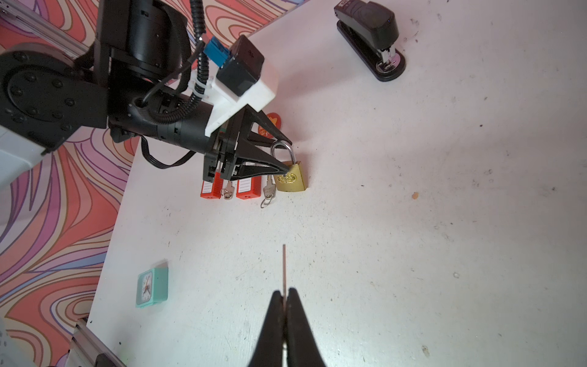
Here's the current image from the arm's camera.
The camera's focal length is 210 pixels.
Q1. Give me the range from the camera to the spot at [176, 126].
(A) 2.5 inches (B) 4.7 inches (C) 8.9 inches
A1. C

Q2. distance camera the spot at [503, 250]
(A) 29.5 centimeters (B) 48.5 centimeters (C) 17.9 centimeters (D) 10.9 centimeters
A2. C

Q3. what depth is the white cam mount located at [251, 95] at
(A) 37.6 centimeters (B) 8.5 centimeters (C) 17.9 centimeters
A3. C

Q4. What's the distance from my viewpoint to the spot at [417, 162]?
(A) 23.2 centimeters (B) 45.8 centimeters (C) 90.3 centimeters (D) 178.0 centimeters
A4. A

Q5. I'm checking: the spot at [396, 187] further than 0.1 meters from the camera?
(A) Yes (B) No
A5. A

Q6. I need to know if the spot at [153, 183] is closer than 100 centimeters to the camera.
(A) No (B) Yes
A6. B

